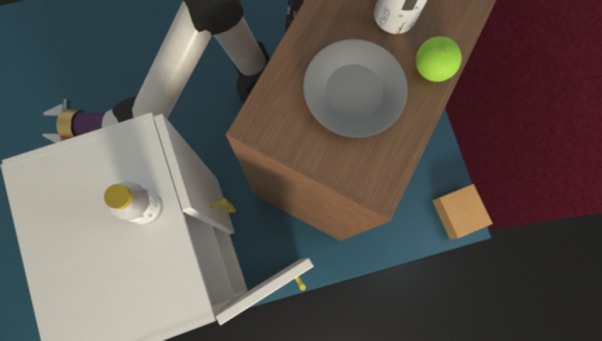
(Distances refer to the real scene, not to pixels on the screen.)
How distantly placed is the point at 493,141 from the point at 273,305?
1.089 metres

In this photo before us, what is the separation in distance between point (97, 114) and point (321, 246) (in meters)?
0.636

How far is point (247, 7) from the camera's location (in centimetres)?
131.7

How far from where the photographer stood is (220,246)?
3.803ft

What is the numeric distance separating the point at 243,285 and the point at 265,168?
0.528 m

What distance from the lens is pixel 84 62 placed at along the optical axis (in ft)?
4.150

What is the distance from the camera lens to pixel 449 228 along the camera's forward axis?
1.171 m

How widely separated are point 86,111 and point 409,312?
1456 mm

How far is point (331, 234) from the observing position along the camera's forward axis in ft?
3.799

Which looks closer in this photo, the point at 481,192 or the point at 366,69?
the point at 366,69

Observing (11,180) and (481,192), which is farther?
(481,192)

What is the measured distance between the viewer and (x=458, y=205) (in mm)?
1152

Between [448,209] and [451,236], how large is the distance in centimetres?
8.2

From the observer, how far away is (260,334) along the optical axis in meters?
1.823

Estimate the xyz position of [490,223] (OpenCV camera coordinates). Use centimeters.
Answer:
(49.5, 13.8, 114.5)

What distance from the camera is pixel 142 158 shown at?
2.155 ft

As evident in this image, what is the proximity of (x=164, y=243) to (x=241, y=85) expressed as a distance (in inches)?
27.12

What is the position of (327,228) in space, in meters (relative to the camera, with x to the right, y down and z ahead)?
(0.065, 0.141, 1.064)

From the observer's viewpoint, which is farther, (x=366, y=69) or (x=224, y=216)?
(x=224, y=216)

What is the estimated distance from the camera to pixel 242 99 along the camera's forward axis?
4.017 ft

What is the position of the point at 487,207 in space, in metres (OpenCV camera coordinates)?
(0.748, 0.147, 1.755)

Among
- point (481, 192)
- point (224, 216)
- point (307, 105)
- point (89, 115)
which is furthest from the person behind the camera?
point (481, 192)

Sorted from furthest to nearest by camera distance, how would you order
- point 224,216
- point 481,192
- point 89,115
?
point 481,192 > point 224,216 > point 89,115
